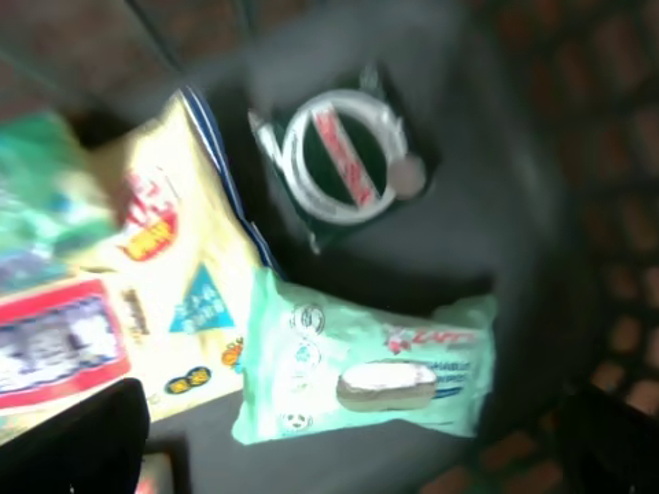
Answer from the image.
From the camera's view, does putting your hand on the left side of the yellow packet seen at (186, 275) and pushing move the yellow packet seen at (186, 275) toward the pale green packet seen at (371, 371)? yes
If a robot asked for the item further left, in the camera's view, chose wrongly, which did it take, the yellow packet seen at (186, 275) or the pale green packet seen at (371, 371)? the pale green packet
